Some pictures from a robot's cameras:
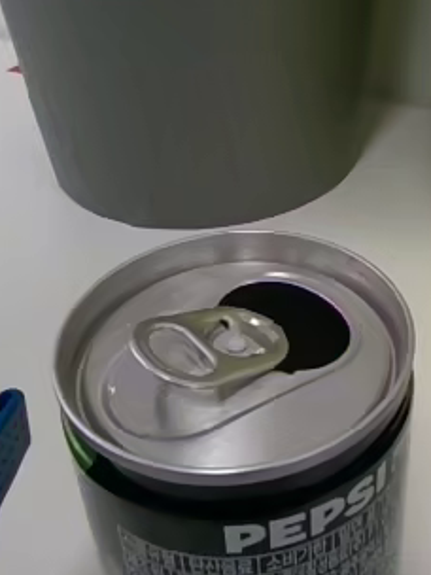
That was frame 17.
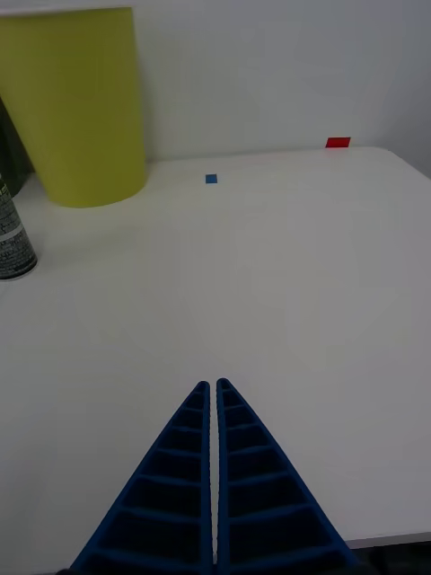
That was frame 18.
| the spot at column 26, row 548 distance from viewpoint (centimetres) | 18.9 |
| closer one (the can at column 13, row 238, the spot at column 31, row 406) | spot at column 31, row 406 |
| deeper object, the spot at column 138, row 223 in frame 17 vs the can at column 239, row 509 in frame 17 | spot at column 138, row 223 in frame 17 |
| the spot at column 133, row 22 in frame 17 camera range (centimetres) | 27.0 |
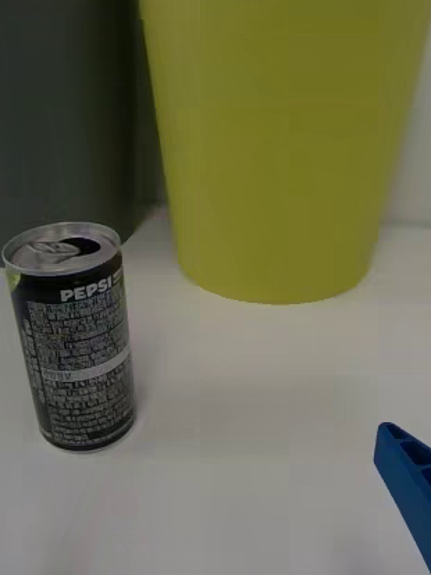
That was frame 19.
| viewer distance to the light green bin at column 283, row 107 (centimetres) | 32.1 |
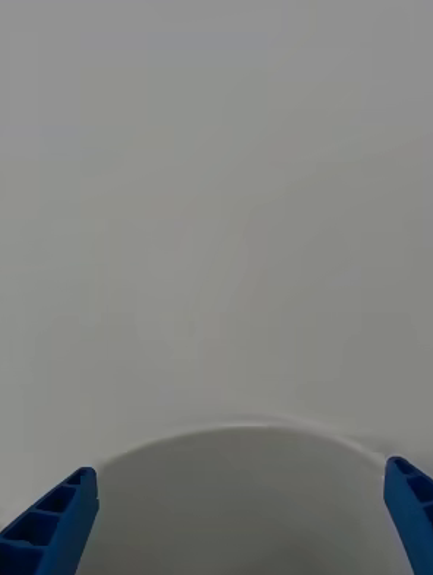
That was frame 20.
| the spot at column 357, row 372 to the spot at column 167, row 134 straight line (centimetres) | 18.7 |
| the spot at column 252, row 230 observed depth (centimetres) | 34.9 |
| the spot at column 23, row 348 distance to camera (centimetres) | 51.3 |
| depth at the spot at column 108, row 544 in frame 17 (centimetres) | 11.1 |
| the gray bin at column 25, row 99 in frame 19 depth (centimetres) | 37.2 |
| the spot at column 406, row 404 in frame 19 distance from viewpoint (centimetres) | 30.5 |
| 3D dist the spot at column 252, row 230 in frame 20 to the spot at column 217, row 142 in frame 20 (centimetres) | 5.6 |
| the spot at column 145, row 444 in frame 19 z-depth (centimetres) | 27.7 |
